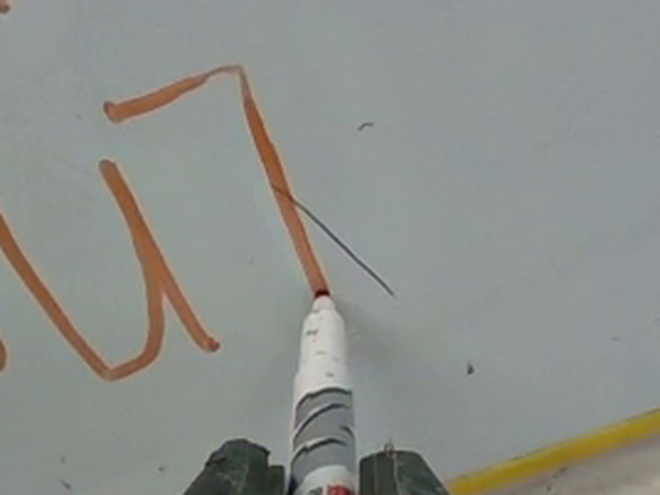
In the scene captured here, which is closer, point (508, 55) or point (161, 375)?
point (508, 55)

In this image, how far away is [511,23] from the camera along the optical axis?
18.7cm

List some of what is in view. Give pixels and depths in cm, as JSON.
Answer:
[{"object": "single marker", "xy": [318, 414], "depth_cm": 15.5}]

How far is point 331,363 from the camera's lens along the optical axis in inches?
6.86

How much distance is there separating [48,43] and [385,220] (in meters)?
0.068

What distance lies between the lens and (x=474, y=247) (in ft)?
0.681

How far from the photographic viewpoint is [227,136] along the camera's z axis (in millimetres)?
190

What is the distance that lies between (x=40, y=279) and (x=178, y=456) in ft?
0.163

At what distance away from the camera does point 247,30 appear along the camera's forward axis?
0.181 m

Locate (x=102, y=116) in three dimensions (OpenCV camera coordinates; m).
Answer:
(-0.039, -0.022, 0.184)

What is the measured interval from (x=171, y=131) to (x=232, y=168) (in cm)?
1.3

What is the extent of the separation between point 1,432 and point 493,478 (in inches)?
4.16

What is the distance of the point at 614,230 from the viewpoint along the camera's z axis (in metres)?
0.209

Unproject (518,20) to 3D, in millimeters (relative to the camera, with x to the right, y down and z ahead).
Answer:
(32, -39, 187)

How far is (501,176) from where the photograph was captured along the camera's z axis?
20.1cm

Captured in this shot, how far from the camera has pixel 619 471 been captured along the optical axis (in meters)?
0.250

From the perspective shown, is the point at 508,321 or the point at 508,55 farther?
the point at 508,321
